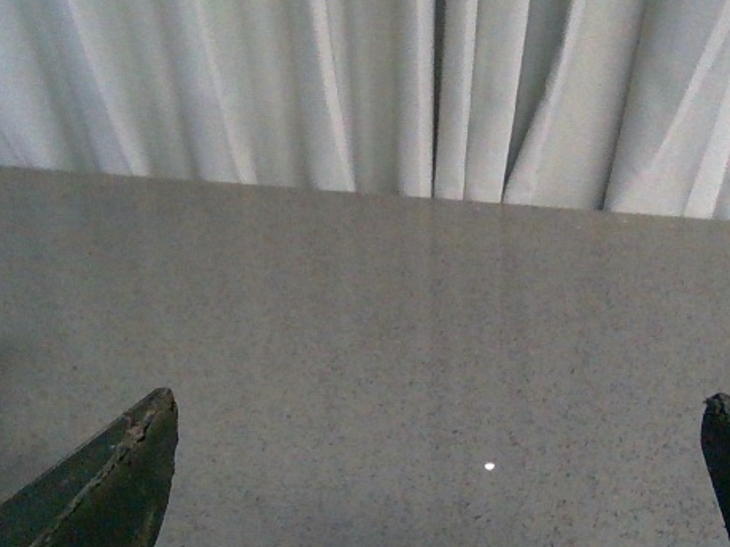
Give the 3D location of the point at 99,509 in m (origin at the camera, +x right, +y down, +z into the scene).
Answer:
(-0.032, 0.028, 0.077)

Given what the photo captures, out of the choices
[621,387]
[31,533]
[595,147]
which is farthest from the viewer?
[595,147]

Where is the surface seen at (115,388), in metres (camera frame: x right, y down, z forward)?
(-0.177, 0.082, 0.455)

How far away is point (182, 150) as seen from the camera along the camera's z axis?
2.473 ft

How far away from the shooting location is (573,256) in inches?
22.48

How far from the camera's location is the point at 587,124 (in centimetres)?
60.5

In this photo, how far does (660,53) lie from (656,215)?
0.17 metres

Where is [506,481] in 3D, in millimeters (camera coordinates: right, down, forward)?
(83, 122, 368)

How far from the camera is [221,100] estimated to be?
68.6cm

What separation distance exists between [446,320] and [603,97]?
27.2 cm

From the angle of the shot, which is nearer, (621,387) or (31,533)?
(31,533)

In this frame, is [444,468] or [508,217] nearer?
[444,468]

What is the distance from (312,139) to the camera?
68.4cm

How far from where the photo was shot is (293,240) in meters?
0.62

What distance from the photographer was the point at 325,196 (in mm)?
705

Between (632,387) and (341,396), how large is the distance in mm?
200

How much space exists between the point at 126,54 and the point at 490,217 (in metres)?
0.43

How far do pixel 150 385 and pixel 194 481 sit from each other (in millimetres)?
99

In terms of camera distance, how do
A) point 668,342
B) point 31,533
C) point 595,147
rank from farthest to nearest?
1. point 595,147
2. point 668,342
3. point 31,533

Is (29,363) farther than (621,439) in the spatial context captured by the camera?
Yes

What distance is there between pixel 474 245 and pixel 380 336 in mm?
160

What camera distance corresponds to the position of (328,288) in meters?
0.55

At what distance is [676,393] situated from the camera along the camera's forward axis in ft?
1.38
